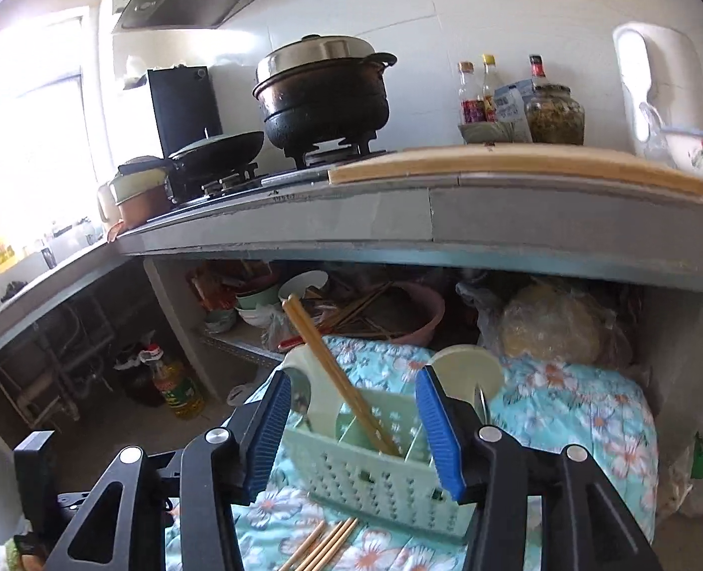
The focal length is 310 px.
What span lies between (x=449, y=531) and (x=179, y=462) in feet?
0.853

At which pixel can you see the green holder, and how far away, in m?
(380, 465), 0.194 m

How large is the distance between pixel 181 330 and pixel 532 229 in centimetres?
111.8

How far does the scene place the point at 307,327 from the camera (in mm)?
250

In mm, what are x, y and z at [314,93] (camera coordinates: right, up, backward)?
(-66, 350, -481)

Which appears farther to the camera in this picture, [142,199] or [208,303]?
[208,303]

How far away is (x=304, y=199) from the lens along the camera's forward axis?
1.234ft

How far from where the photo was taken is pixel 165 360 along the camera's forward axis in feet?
3.423

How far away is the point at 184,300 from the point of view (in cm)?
99.3

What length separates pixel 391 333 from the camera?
0.630m

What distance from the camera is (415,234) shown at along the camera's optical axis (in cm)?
32.0

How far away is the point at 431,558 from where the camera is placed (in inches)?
7.65

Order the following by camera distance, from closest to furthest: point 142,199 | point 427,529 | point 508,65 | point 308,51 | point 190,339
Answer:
1. point 427,529
2. point 308,51
3. point 508,65
4. point 142,199
5. point 190,339

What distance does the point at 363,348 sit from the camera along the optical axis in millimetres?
500

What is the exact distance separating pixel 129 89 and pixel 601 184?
5.064ft

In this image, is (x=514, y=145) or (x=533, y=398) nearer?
(x=533, y=398)

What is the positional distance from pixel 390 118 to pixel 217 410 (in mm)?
1242

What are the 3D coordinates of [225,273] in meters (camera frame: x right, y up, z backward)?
(-0.480, 0.048, -1.112)
